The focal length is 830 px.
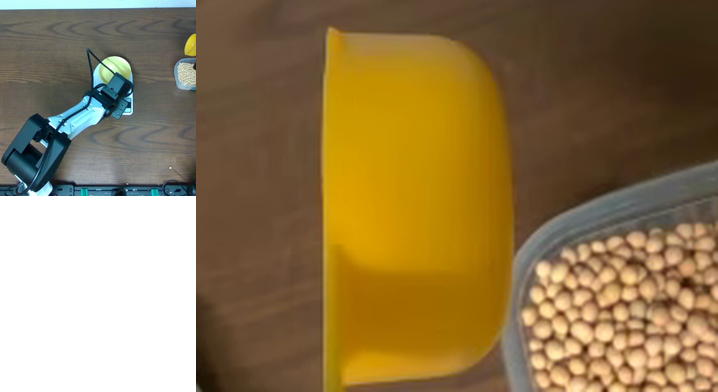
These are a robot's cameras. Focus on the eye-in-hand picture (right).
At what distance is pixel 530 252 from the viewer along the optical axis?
1.003 feet

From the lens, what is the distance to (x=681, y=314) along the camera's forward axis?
0.986ft

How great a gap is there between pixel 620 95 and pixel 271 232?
18.2 cm

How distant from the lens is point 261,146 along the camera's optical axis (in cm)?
43.7

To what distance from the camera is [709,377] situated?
293mm

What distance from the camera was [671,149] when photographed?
382 millimetres

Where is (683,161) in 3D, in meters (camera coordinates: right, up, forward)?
(0.095, 0.015, 0.378)

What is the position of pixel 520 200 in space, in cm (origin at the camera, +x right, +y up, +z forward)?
(2.7, -0.2, 39.1)

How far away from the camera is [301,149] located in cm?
43.0

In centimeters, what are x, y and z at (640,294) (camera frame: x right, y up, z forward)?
(6.2, -3.4, 30.2)

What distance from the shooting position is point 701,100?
385 millimetres

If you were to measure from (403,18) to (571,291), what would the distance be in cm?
19.8

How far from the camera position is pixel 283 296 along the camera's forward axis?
405mm

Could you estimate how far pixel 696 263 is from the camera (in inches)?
12.09
